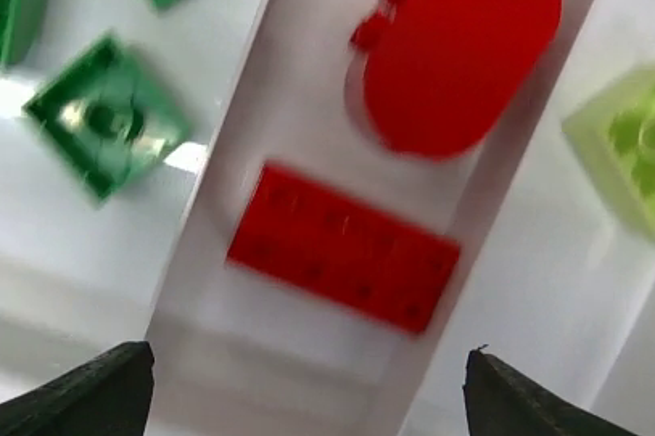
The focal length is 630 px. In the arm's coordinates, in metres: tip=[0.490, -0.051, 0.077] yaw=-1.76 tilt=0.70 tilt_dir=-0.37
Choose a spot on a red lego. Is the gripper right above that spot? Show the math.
Red lego: pixel (309, 237)
Going straight down, the gripper lands at: (284, 309)
Error right in the image ≈ 0.006 m
Error up in the image ≈ 0.026 m
Image right, in the arm's axes = (cos(yaw), sin(yaw)) = (cos(-1.76), sin(-1.76)) = (-0.188, -0.982)
Image up, in the arm's axes = (-sin(yaw), cos(yaw)) = (0.982, -0.188)
Move = error right × image right + error up × image up = 0.006 × (-0.188, -0.982) + 0.026 × (0.982, -0.188) = (0.024, -0.011) m
New position = tip + move = (0.490, -0.051) + (0.024, -0.011) = (0.514, -0.062) m
Length of the move = √(0.024² + (-0.011)²) = 0.026 m
Lined up (within 0.02 m)? 0.026 ≥ 0.02, so no
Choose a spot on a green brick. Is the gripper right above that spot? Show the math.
Green brick: pixel (110, 118)
Going straight down, the gripper lands at: (284, 309)
Error right in the image ≈ -0.048 m
Error up in the image ≈ 0.057 m
Image right, in the arm's axes = (cos(yaw), sin(yaw)) = (cos(-1.76), sin(-1.76)) = (-0.188, -0.982)
Image up, in the arm's axes = (-sin(yaw), cos(yaw)) = (0.982, -0.188)
Move = error right × image right + error up × image up = -0.048 × (-0.188, -0.982) + 0.057 × (0.982, -0.188) = (0.065, 0.036) m
New position = tip + move = (0.490, -0.051) + (0.065, 0.036) = (0.555, -0.015) m
Length of the move = √(0.065² + 0.036²) = 0.074 m
Lined up (within 0.02 m)? 0.074 ≥ 0.02, so no
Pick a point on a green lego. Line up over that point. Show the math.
Green lego: pixel (646, 140)
Going straight down, the gripper lands at: (284, 309)
Error right in the image ≈ 0.107 m
Error up in the image ≈ 0.054 m
Image right, in the arm's axes = (cos(yaw), sin(yaw)) = (cos(-1.76), sin(-1.76)) = (-0.188, -0.982)
Image up, in the arm's axes = (-sin(yaw), cos(yaw)) = (0.982, -0.188)
Move = error right × image right + error up × image up = 0.107 × (-0.188, -0.982) + 0.054 × (0.982, -0.188) = (0.033, -0.115) m
New position = tip + move = (0.490, -0.051) + (0.033, -0.115) = (0.523, -0.166) m
Length of the move = √(0.033² + (-0.115)²) = 0.120 m
Already lined up (within 0.02 m)? 0.120 ≥ 0.02, so no
